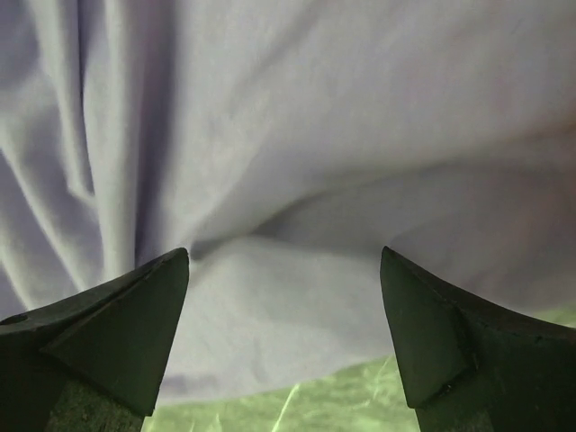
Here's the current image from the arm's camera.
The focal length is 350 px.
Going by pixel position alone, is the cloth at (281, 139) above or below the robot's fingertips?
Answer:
Above
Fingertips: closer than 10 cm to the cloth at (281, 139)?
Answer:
Yes
